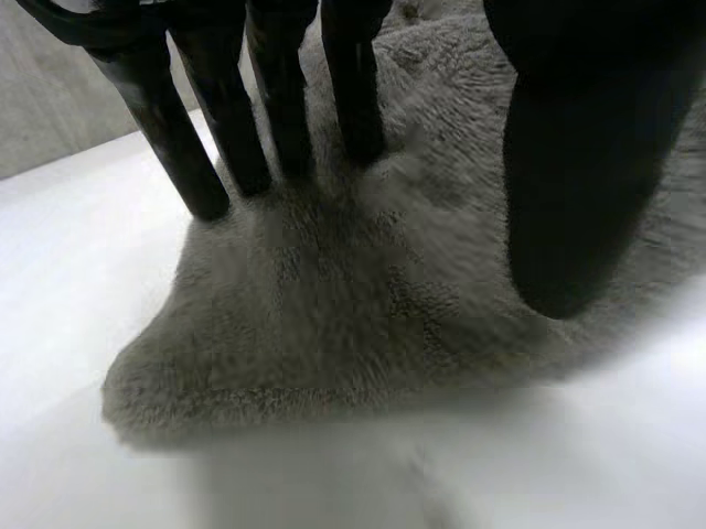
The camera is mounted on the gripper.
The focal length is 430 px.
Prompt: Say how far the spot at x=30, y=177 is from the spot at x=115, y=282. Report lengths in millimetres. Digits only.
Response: 399

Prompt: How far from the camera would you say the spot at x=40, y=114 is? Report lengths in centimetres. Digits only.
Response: 56

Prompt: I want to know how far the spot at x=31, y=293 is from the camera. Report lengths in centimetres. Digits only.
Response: 26

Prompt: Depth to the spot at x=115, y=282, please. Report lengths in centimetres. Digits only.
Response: 25

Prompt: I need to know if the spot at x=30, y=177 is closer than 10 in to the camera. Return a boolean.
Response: False

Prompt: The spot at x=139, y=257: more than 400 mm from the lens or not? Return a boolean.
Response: False

